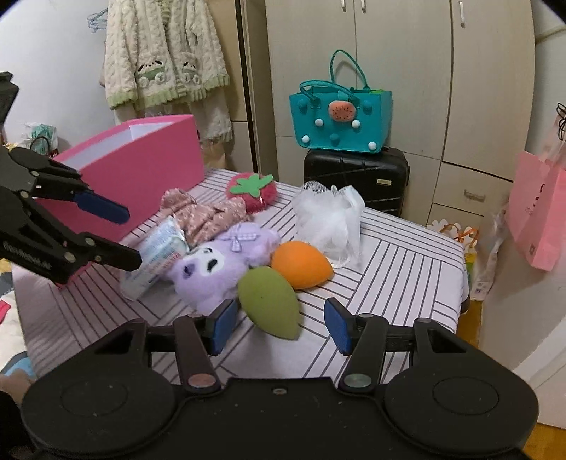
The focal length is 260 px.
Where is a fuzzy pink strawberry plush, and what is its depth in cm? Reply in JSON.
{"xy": [258, 190], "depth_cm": 31.1}
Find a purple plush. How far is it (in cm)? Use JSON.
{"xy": [207, 277], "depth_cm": 19.2}
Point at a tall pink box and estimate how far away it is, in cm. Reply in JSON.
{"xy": [132, 162], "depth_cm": 28.2}
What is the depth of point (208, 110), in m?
1.157
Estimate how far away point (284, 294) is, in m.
0.184
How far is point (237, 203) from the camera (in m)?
0.286
